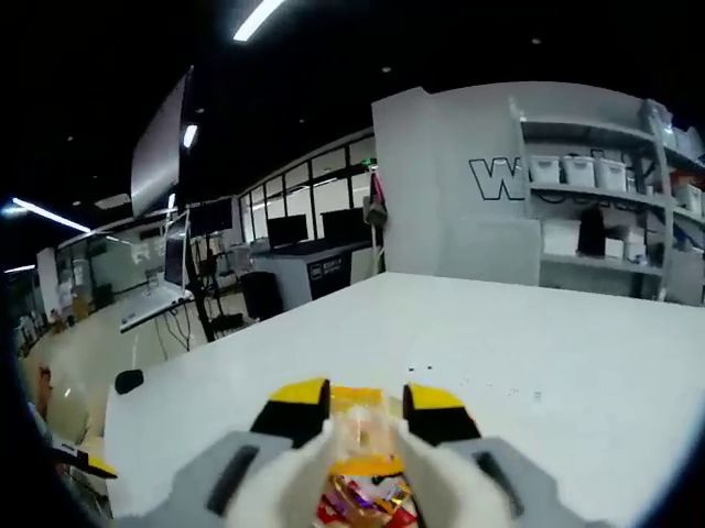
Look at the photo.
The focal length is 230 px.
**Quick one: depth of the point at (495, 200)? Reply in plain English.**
I'd say 198.7 cm.

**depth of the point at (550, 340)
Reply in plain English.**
Its depth is about 37.4 cm.

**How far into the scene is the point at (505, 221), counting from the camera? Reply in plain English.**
Its depth is about 79.4 cm.

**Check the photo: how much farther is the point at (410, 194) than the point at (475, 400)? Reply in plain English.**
Just about 206.4 cm.

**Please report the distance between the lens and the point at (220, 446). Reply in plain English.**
4.5 cm from the camera.

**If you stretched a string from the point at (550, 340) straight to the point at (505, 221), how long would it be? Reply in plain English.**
Roughly 58.0 cm.

